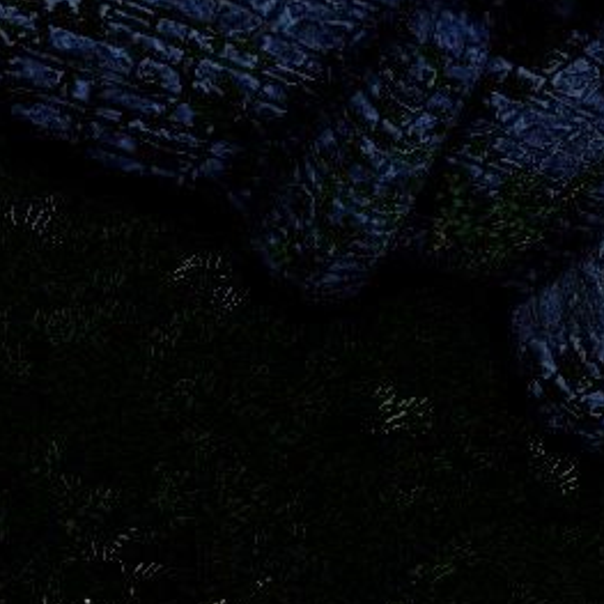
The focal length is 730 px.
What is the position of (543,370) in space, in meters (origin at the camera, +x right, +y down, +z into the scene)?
(5.48, 1.51, 15.98)

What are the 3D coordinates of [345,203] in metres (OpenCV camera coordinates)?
(0.85, -1.78, 12.98)

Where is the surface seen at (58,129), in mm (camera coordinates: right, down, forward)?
(-4198, -3081, 13481)

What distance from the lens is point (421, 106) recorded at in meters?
12.0

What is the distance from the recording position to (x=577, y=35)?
40.1ft

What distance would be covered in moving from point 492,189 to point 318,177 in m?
4.33

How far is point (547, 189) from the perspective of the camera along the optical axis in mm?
15285

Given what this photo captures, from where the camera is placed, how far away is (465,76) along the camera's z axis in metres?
11.8

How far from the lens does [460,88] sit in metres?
12.0

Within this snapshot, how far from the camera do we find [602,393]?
1500cm

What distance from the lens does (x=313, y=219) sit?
1328 centimetres

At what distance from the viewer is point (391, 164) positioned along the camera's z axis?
12550 millimetres

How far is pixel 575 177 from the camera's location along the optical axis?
14.9 metres
